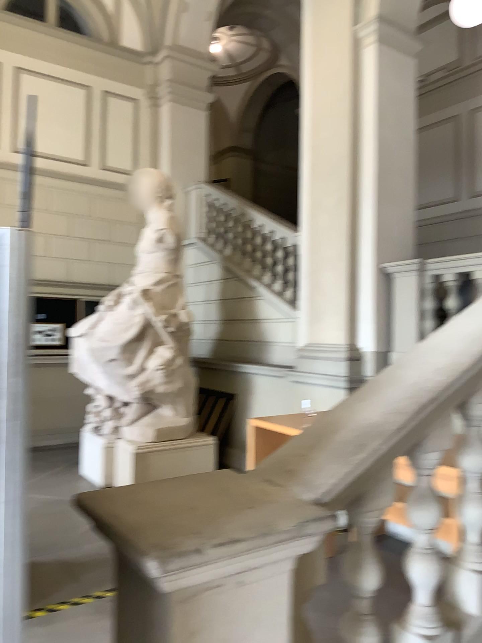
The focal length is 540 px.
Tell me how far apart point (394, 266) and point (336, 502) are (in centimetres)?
376

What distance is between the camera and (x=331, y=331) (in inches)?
195

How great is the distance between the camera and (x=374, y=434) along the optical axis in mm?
1416

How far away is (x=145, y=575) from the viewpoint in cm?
97

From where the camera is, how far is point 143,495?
49.1 inches

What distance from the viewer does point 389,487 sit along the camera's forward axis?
1.47m

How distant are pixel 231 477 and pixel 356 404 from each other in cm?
45

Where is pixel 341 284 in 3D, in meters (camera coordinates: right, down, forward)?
(0.94, -0.28, 4.97)

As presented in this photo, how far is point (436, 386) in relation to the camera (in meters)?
1.52

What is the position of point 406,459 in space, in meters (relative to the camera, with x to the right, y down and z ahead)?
(0.48, 0.42, 1.56)

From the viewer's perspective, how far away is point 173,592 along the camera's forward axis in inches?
40.2

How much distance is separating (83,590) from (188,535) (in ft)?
9.50

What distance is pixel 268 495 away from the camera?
1255 millimetres

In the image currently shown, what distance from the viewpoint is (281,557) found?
3.70 feet

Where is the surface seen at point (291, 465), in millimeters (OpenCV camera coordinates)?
(135, 395, 1408)

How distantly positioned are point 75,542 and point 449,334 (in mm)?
3319
